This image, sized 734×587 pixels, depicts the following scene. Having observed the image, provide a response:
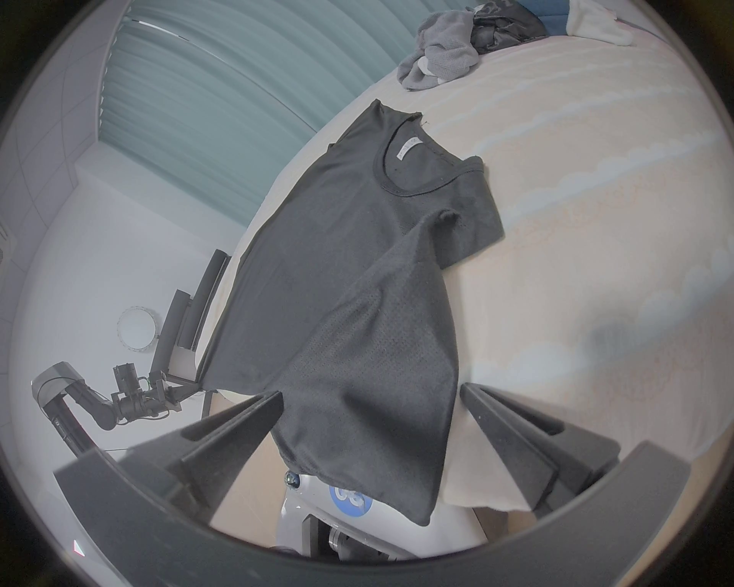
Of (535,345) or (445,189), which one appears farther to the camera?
(445,189)

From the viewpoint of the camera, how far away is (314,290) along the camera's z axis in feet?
0.63

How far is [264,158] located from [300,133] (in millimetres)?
457

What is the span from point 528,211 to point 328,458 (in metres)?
0.18

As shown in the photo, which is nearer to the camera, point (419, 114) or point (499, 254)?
point (499, 254)

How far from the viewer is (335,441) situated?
9.8 centimetres

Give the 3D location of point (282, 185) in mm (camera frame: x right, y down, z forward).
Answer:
(-355, -462, 741)

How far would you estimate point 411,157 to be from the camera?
16.1 centimetres

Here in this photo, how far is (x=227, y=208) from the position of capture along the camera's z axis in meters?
2.01

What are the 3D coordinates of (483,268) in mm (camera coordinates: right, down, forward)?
(59, -13, 90)

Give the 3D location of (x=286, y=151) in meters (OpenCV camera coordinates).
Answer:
(-0.702, -1.248, 1.442)

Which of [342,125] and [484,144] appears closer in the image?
[484,144]

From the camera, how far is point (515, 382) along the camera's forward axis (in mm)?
62

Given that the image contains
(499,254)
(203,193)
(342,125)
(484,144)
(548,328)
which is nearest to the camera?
(548,328)

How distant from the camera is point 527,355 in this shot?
0.06 metres

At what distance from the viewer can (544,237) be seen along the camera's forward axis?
7.3cm

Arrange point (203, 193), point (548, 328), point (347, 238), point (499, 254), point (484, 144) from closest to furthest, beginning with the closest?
point (548, 328), point (499, 254), point (484, 144), point (347, 238), point (203, 193)

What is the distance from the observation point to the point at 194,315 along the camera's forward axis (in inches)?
66.47

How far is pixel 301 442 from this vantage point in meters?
0.11

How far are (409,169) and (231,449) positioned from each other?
0.701 ft

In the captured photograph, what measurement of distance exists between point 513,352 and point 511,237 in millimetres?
57

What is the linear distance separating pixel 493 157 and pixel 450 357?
5.44 inches

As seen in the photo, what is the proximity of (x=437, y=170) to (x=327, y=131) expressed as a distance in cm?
87.4
